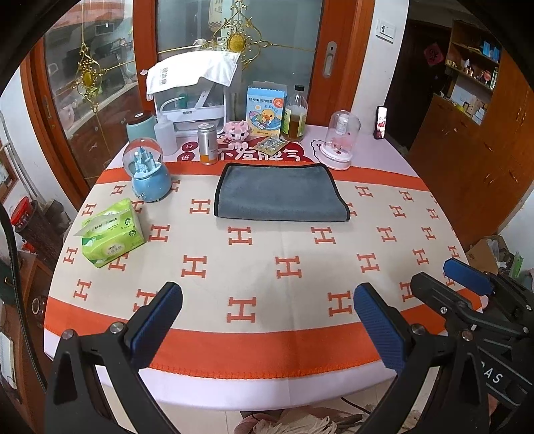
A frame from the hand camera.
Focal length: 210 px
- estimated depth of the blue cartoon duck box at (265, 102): 22.7 inches
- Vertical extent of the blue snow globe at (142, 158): 5.4 inches
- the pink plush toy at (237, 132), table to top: 3.0 inches
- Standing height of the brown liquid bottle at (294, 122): 7.3 inches
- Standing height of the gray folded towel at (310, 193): 1.2 inches
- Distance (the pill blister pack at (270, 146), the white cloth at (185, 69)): 14.9 inches
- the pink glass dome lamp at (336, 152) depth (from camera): 21.9 inches
